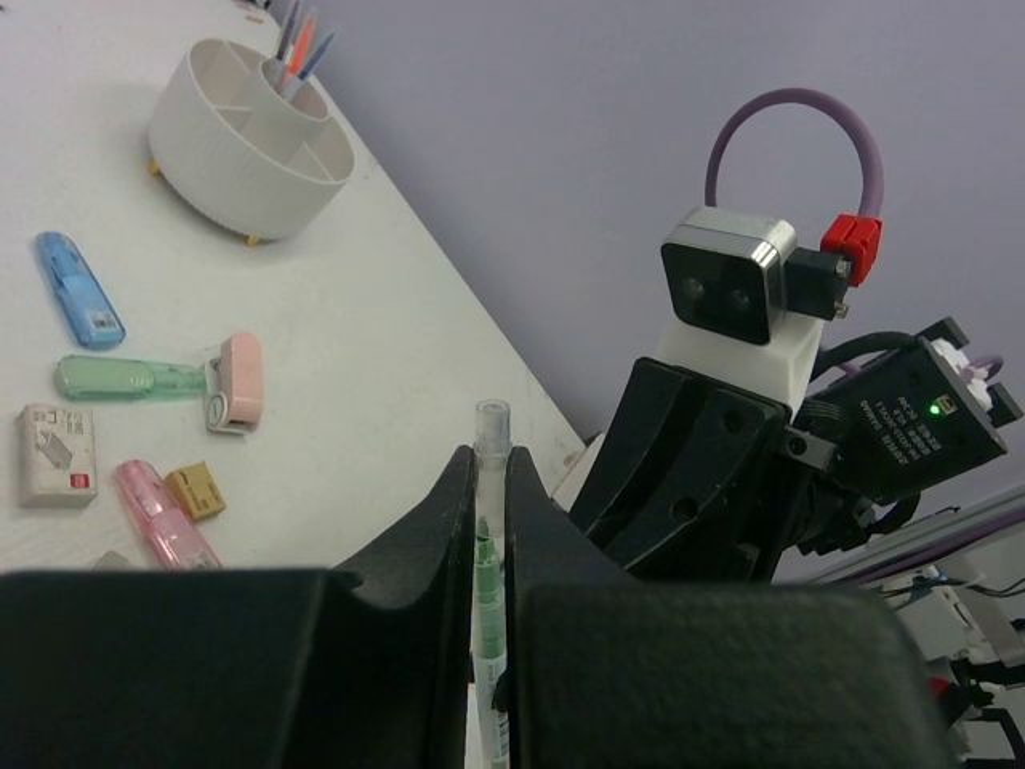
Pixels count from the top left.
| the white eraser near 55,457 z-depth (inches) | 12.6 |
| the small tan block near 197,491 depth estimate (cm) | 37.2 |
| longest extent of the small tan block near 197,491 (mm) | 34 |
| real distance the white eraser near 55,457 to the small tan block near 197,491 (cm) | 7.5 |
